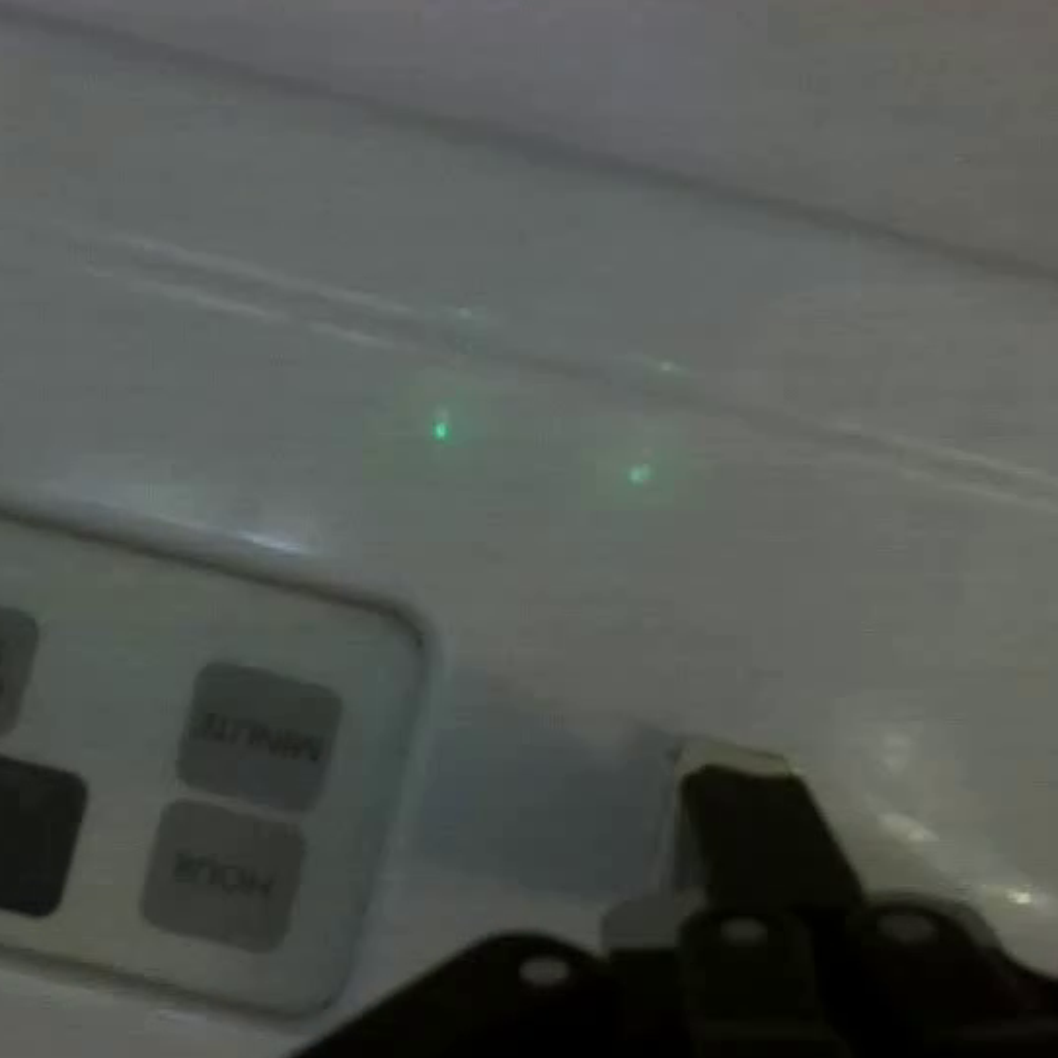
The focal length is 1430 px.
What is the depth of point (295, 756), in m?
0.181
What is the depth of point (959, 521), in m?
0.185
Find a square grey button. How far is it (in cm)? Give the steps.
Location: (225, 873)
Endpoints: (153, 859), (296, 895)
Size in pixels = sqrt((296 - 153)**2 + (895 - 859)**2) = 147 px
Actual size ~ 1.9 cm
Distance from the camera = focal length * actual size / size in pixels = 1430 * 1.9 / 147 = 18.5 cm
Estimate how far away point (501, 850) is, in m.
0.180
